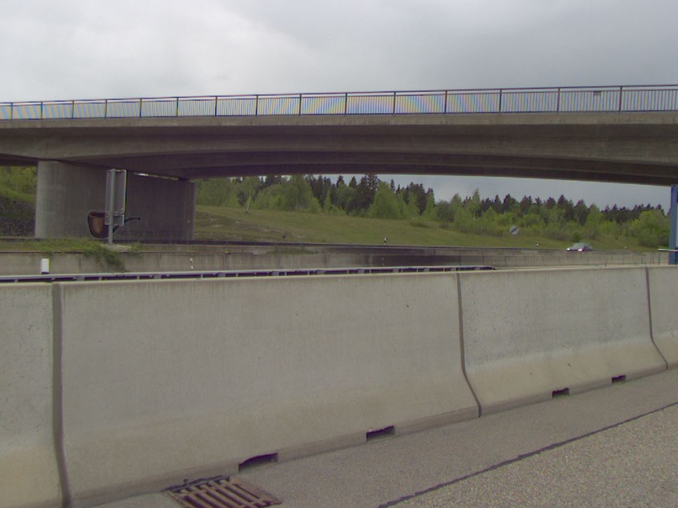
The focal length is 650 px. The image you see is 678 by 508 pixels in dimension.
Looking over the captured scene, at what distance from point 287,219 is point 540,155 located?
46916 mm

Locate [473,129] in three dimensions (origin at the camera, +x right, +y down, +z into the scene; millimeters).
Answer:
(6524, -5936, 33093)

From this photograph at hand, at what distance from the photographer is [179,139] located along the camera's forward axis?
38.7 meters

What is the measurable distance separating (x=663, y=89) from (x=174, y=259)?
2208 centimetres

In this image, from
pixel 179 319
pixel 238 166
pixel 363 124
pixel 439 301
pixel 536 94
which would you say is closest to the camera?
pixel 179 319

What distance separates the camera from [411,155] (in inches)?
1573

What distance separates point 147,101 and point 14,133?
11.7 metres

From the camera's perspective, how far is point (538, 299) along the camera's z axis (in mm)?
6634

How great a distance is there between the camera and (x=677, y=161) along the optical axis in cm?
3160

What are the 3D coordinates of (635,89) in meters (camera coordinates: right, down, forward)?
(12.87, -6.95, 30.16)

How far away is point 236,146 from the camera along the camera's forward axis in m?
37.6

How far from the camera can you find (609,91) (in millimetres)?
30511

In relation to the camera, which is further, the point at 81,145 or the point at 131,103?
the point at 81,145

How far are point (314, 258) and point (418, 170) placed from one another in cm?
1462

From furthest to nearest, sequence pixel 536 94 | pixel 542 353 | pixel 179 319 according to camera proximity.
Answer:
pixel 536 94
pixel 542 353
pixel 179 319

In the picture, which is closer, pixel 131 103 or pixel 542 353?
pixel 542 353

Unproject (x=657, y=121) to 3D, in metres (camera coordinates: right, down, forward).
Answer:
(13.58, -5.53, 29.84)

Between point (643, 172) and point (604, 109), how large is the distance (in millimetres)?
7827

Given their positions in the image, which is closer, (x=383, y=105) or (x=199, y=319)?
(x=199, y=319)

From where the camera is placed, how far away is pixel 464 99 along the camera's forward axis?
32.2 meters

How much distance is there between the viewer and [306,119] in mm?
34151

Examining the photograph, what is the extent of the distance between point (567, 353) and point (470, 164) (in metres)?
33.8

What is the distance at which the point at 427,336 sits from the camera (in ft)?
18.1
